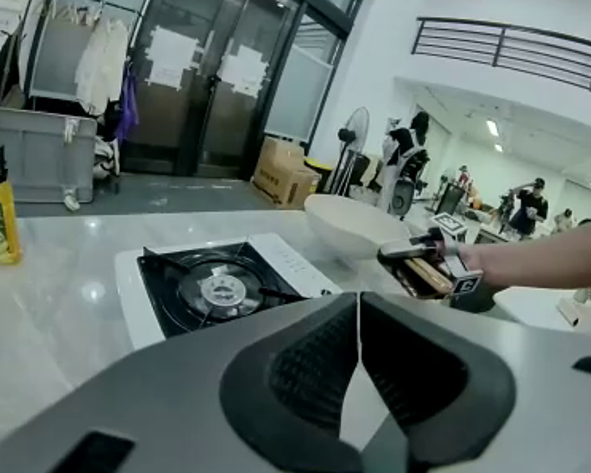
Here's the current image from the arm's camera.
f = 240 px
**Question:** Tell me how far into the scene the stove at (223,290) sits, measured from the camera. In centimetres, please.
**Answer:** 38.1

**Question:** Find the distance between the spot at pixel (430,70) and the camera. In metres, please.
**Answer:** 2.923

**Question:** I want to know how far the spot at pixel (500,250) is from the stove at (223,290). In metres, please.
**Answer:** 0.479

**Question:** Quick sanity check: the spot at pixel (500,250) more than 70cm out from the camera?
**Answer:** no

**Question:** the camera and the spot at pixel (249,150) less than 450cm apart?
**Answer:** yes

